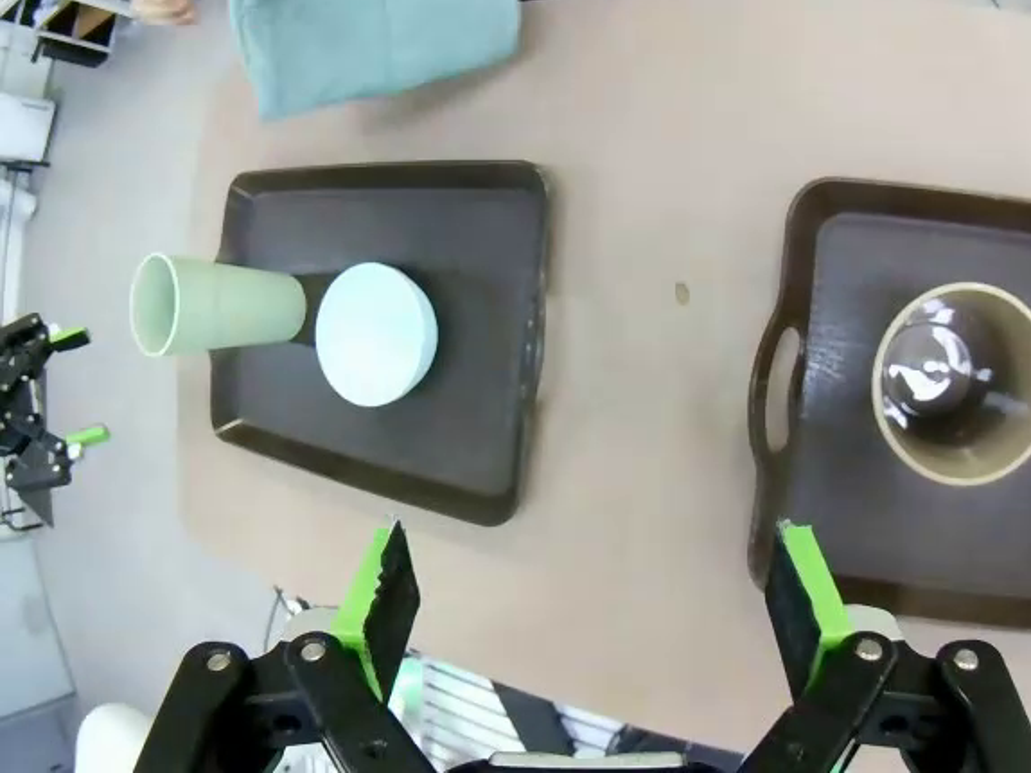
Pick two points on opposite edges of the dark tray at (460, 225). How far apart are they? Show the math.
Physical size ≈ 31.7 cm
Edge pixels: (370, 490), (387, 165)
Apparent size = √((387 - 370)² + (490 - 165)²) = 325 px
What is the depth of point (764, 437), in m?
0.45
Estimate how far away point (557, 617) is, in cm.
54.5
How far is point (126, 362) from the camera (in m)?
2.24
